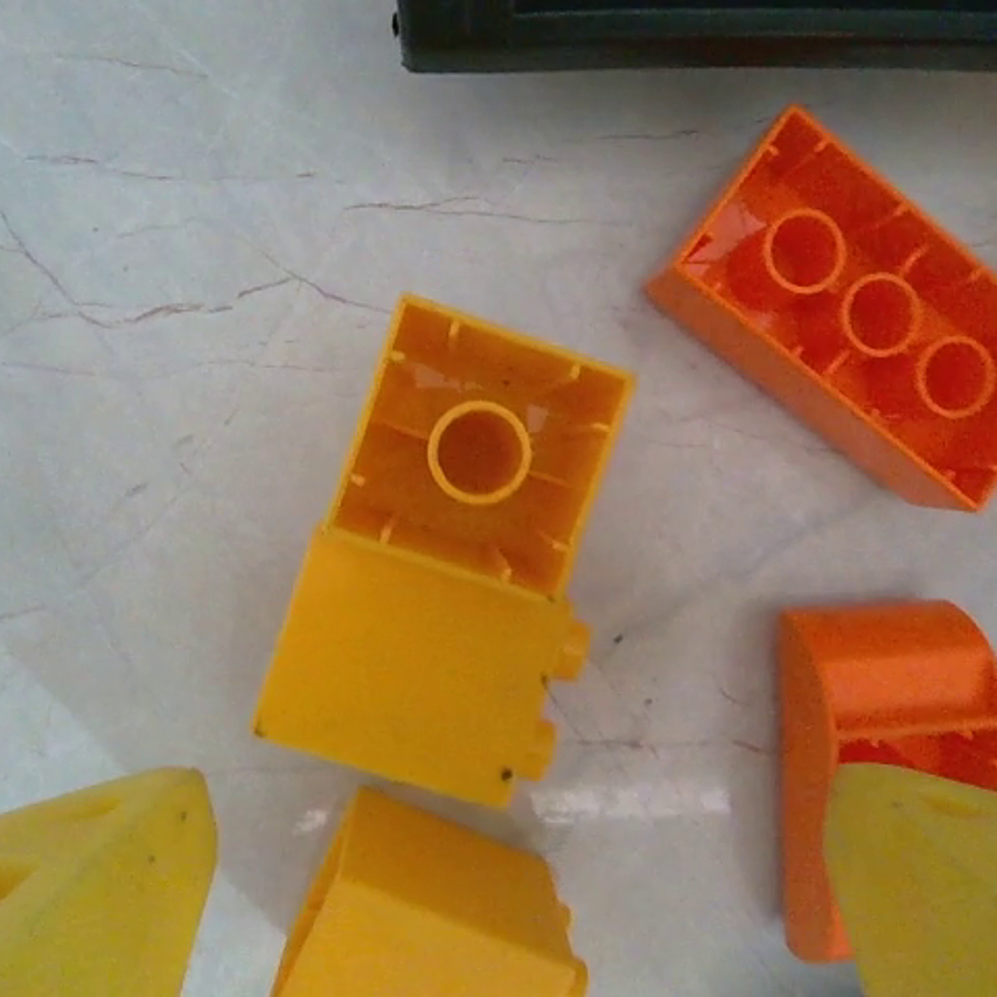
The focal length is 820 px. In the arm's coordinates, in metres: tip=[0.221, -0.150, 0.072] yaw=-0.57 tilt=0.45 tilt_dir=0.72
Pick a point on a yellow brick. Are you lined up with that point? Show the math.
Yellow brick: at (422, 665)
Going straight down, the gripper lands at: (496, 748)
Offset right in the picture ≈ -0.010 m
Offset up in the picture ≈ 0.012 m
Picture right, in the arm's axes = (cos(yaw), sin(yaw)) = (cos(-0.57), sin(-0.57)) = (0.842, -0.540)
Picture up, in the arm's axes = (-sin(yaw), cos(yaw)) = (0.540, 0.842)
Move = offset right * picture right + offset up * picture up = -0.010 * (0.842, -0.540) + 0.012 * (0.540, 0.842) = (-0.002, 0.016) m
Target = tip + move = (0.221, -0.150) + (-0.002, 0.016) = (0.219, -0.134) m
Length of the move = sqrt((-0.002)^2 + 0.016^2) = 0.016 m
Lined up (within 0.02 m)? 0.016 < 0.02, so yes
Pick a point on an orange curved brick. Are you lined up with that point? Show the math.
Orange curved brick: at (892, 709)
Going straight down, the gripper lands at: (496, 748)
Offset right in the picture ≈ 0.067 m
Offset up in the picture ≈ 0.000 m
Picture right, in the arm's axes = (cos(yaw), sin(yaw)) = (cos(-0.57), sin(-0.57)) = (0.842, -0.540)
Picture up, in the arm's axes = (-sin(yaw), cos(yaw)) = (0.540, 0.842)
Move = offset right * picture right + offset up * picture up = 0.067 * (0.842, -0.540) + 0.000 * (0.540, 0.842) = (0.056, -0.036) m
Target = tip + move = (0.221, -0.150) + (0.056, -0.036) = (0.277, -0.186) m
Length of the move = sqrt(0.056^2 + (-0.036)^2) = 0.067 m
Lined up (within 0.02 m)? 0.067 >= 0.02, so no
